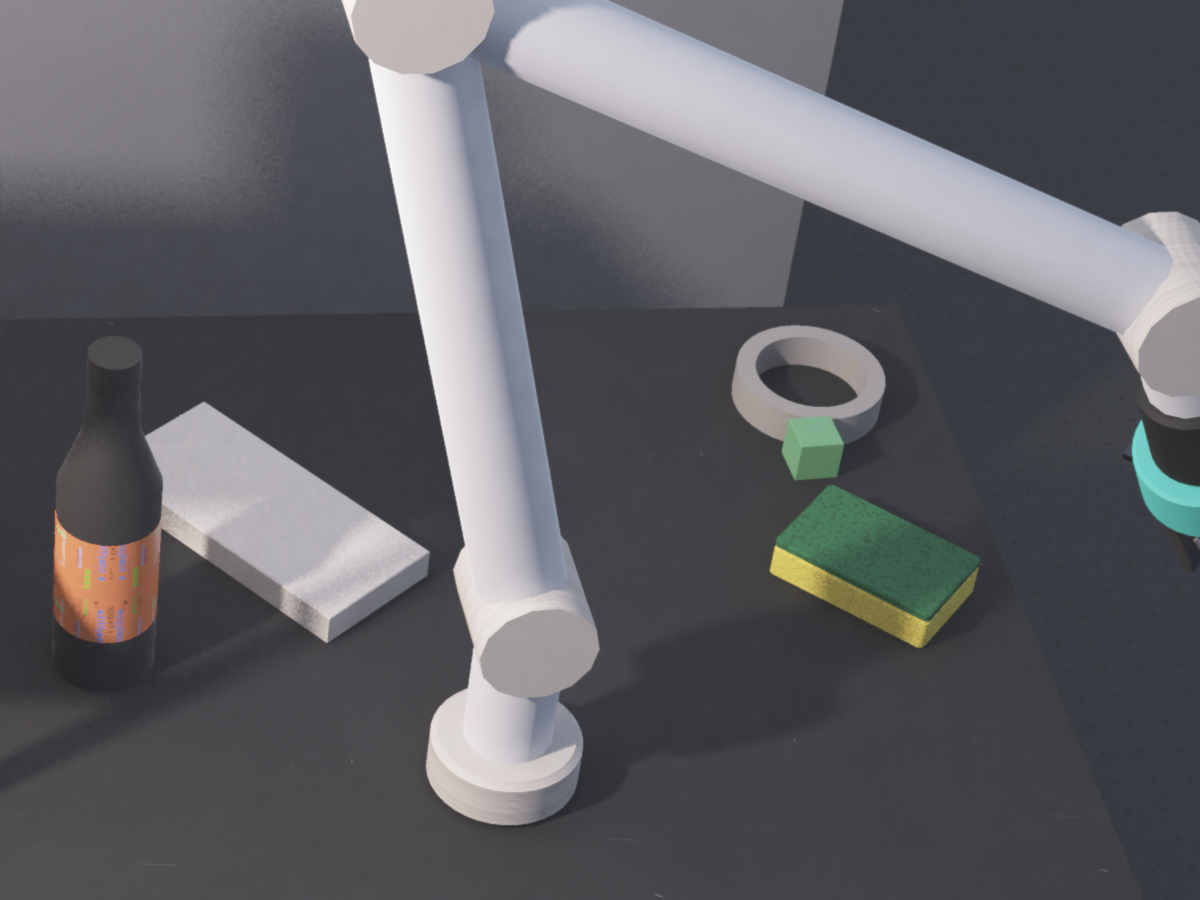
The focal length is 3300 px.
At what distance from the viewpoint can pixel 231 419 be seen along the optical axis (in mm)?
2149

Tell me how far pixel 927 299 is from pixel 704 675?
1426 mm

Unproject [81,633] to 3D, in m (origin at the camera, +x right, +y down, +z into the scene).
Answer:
(-0.301, 0.106, 1.914)

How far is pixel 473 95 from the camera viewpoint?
159.1 centimetres

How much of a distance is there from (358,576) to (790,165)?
1.667 feet

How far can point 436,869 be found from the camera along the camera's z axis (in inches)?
73.45

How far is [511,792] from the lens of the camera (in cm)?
187.7

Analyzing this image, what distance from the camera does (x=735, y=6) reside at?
2470 millimetres

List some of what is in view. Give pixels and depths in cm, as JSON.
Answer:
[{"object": "box", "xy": [278, 525], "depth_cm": 204.3}]

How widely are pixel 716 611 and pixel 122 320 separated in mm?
462

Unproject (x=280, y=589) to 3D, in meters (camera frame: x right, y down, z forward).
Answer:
(-0.194, 0.085, 2.004)

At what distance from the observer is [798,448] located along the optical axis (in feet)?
7.089

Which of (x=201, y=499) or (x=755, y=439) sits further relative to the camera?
(x=755, y=439)

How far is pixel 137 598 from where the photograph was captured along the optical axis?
190.4 cm

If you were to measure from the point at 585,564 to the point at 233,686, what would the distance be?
0.826 feet

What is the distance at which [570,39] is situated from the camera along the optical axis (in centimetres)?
156.6

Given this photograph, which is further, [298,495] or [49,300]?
[49,300]

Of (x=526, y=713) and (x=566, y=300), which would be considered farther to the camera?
(x=566, y=300)
